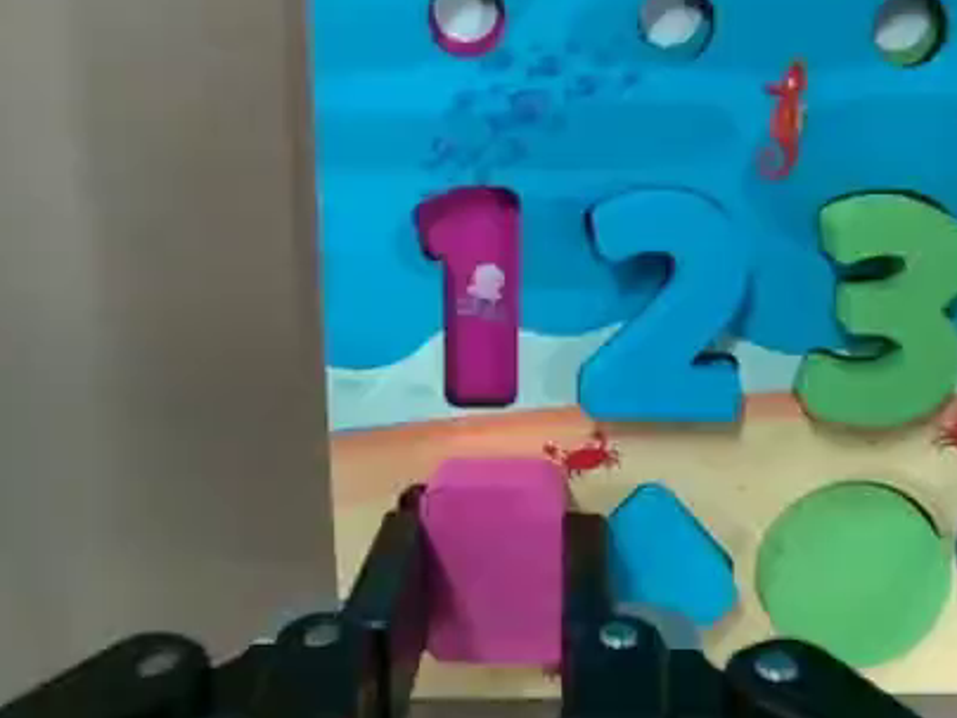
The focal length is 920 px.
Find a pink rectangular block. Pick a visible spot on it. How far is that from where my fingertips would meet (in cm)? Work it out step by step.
Where the fingertips would meet: pixel (498, 562), depth ≈ 15.6 cm
Pink rectangular block: pixel (491, 513), depth ≈ 15.2 cm
Forward = object depth - fingertip depth = 15.2 - 15.6 = -0.4 cm
Right of the fingertips ≈ -0.1 cm
Down from the fingertips ≈ -1.0 cm
Total distance = √(forward² + right² + down²) = √((-0.4)² + (-0.1)² + (-1.0)²) = 1.1 cm
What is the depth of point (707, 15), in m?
0.156
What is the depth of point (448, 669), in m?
0.177
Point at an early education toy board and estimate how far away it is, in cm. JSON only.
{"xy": [808, 60], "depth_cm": 15.6}
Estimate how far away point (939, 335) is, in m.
0.162
